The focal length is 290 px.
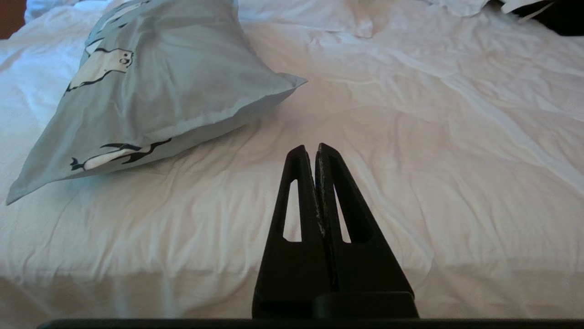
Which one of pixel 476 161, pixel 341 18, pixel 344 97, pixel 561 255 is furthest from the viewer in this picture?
pixel 341 18

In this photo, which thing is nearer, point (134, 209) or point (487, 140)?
point (134, 209)

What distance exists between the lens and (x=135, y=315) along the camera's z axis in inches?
16.38

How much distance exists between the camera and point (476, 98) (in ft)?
1.909

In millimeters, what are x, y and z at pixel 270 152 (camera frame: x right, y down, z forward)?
(-37, -21, 472)

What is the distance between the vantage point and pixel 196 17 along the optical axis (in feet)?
1.588

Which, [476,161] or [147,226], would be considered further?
[476,161]

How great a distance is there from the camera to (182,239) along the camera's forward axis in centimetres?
38.4

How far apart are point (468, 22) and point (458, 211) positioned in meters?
0.748

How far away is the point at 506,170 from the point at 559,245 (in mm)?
119

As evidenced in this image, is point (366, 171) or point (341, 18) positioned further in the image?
point (341, 18)

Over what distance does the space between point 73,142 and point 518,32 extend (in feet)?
3.527

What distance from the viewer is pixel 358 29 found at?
2.717 feet

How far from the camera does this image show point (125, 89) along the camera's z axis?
0.384m

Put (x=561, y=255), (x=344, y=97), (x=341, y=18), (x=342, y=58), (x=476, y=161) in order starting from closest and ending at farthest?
(x=561, y=255) → (x=476, y=161) → (x=344, y=97) → (x=342, y=58) → (x=341, y=18)

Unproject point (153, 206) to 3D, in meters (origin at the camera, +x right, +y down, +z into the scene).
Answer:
(-0.194, 0.056, 0.409)

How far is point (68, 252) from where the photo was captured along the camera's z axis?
38.0cm

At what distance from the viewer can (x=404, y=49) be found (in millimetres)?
746

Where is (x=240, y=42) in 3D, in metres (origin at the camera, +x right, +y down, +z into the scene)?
(-0.083, -0.196, 0.466)

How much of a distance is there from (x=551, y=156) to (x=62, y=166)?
70.2cm

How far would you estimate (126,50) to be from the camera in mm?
413

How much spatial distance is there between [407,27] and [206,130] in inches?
28.87

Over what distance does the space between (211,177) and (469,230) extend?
360 millimetres
